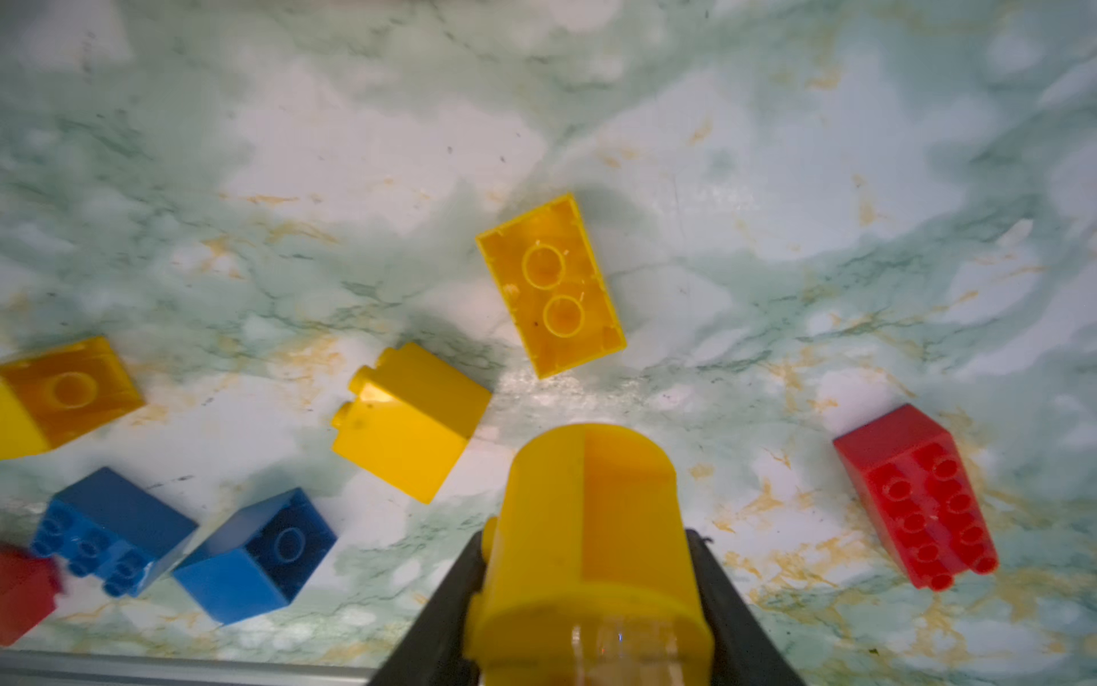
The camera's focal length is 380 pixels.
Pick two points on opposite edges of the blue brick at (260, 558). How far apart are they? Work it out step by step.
True size ≈ 4.5 cm
Edges: (227, 521), (295, 597)
Size in pixels = √((295 − 227)² + (597 − 521)²) = 102 px
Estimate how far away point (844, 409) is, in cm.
15.2
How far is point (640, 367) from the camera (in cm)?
15.0
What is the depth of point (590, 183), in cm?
13.0
